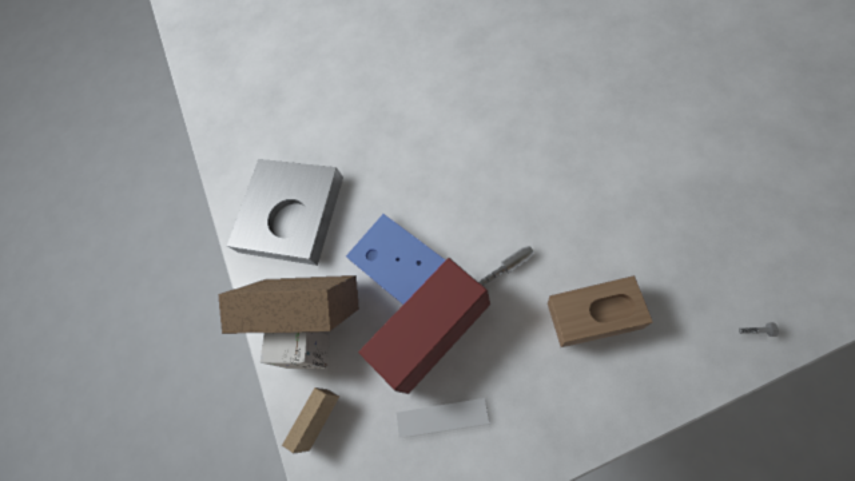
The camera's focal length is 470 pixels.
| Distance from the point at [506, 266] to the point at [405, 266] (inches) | 4in |
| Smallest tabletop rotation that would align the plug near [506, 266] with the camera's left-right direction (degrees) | 32 degrees |
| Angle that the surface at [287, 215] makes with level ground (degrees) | 1 degree |
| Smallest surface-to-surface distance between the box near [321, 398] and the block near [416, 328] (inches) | 2in |
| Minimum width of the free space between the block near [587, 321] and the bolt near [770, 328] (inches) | 3in |
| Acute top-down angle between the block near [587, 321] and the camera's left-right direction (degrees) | 12 degrees |
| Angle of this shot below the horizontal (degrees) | 67 degrees |
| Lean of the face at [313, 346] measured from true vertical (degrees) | 0 degrees |
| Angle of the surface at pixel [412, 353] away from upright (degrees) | 90 degrees |
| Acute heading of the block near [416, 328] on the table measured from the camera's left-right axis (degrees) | 46 degrees |
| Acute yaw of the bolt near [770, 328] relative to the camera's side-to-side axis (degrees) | 1 degree |
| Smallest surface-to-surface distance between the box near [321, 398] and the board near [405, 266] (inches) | 4in |
